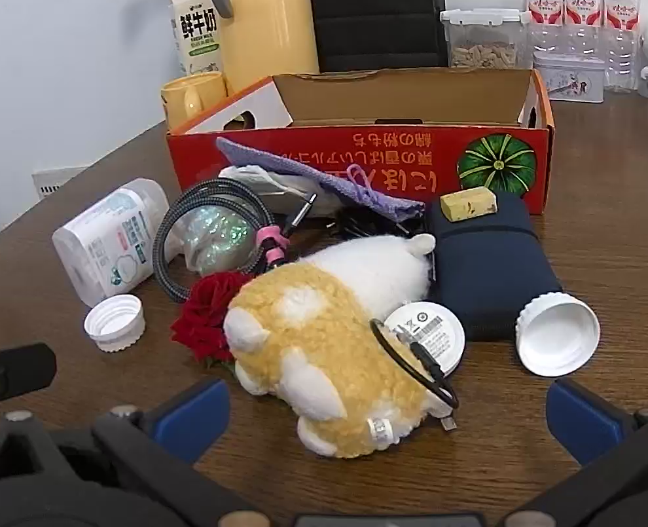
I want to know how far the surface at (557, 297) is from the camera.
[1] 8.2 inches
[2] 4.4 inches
1
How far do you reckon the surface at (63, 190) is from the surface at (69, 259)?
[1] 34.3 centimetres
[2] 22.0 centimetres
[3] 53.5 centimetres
1
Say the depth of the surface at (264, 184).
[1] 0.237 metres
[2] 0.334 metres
2
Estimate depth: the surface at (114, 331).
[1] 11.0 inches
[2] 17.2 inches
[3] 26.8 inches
1
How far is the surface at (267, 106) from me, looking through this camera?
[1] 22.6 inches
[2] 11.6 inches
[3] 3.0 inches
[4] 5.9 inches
1
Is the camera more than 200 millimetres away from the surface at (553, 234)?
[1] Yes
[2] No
1
